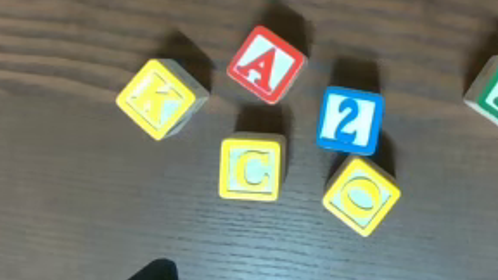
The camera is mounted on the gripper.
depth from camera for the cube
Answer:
27.8 cm.
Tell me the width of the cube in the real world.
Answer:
3.1 cm.
